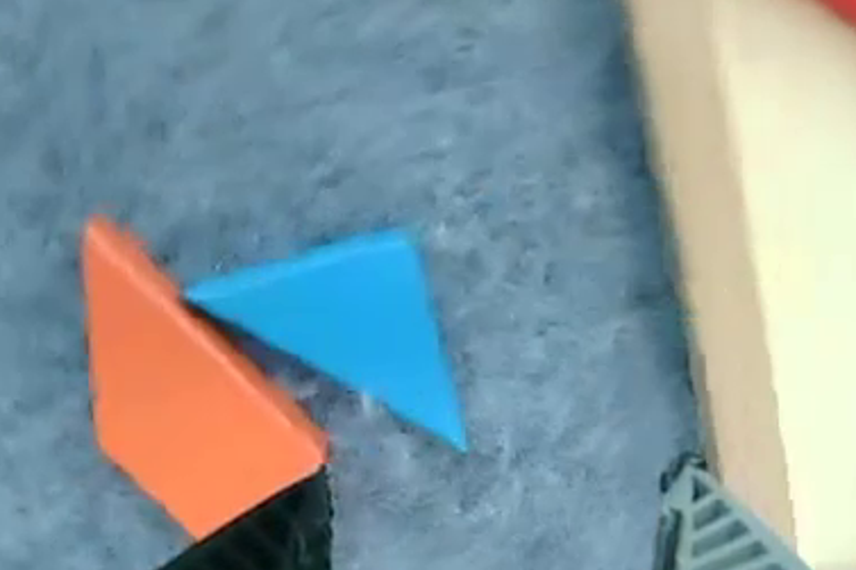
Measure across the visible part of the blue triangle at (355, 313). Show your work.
Real span ≈ 2.4 cm
Edge pixels: (323, 374), (401, 230)
Span in pixels = sqrt((401 - 323)^2 + (374 - 230)^2) = 164 px
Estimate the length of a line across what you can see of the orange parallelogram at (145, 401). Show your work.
Real span ≈ 2.5 cm
Edge pixels: (100, 447), (217, 332)
Span in pixels = sqrt((217 - 100)^2 + (447 - 332)^2) = 164 px
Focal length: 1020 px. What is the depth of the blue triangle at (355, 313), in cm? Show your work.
Depth = focal length * real span / span in pixels = 1020 * 2.4 / 164 = 14.9 cm
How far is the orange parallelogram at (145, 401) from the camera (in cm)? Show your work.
Depth = focal length * real span / span in pixels = 1020 * 2.5 / 164 = 15.5 cm
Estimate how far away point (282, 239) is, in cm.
15.6
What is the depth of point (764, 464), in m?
0.159
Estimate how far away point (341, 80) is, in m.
0.150
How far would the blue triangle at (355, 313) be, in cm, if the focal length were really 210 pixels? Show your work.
Depth = focal length * real span / span in pixels = 210 * 2.4 / 164 = 3.1 cm
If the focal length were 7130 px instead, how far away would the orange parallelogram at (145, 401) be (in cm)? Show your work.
Depth = focal length * real span / span in pixels = 7130 * 2.5 / 164 = 108.7 cm
